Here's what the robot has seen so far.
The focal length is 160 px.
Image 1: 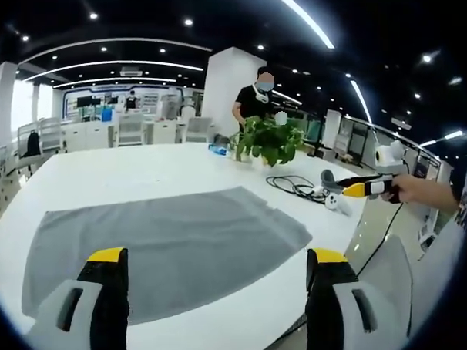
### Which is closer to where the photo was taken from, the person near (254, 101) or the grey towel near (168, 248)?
The grey towel.

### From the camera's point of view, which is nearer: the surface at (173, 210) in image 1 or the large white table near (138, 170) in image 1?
The surface at (173, 210) in image 1.

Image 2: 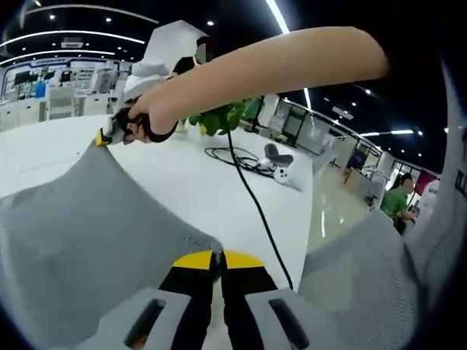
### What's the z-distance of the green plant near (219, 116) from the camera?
Roughly 64.5 centimetres.

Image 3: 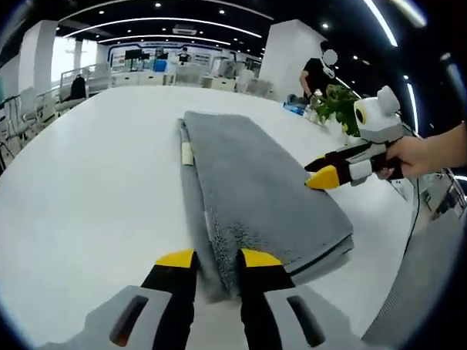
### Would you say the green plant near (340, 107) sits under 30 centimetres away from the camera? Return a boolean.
False

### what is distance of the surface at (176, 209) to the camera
Roughly 15.3 centimetres.

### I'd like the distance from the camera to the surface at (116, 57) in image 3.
Roughly 352.4 centimetres.

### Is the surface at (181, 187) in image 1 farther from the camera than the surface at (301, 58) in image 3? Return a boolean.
False

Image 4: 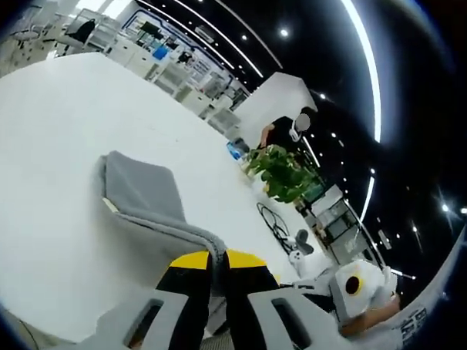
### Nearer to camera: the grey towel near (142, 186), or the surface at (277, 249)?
The grey towel near (142, 186).

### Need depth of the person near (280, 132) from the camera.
Roughly 181.3 centimetres.

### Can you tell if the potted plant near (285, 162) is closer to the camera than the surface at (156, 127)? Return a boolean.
False

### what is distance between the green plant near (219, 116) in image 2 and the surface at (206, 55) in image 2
Roughly 125.5 centimetres.

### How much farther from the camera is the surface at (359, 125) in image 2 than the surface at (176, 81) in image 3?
189.3 centimetres.

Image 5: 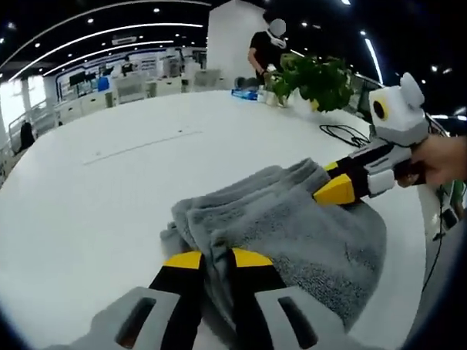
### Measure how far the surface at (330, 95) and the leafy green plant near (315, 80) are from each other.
Roughly 8.0 centimetres.

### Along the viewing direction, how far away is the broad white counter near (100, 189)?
Roughly 19.0 centimetres.

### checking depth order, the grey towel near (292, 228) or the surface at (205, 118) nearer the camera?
The grey towel near (292, 228).

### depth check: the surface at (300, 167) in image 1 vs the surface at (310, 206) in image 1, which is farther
The surface at (300, 167) in image 1.

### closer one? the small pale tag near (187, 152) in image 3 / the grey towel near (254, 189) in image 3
The grey towel.

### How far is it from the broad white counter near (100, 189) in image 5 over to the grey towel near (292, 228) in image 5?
Roughly 26.6 centimetres.

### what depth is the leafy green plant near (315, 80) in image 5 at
Roughly 47.2 centimetres.

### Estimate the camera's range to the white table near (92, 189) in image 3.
Roughly 13.5 centimetres.

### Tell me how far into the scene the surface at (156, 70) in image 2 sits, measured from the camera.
Roughly 19.3 centimetres.

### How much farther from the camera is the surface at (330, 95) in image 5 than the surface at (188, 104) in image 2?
31.2 centimetres.

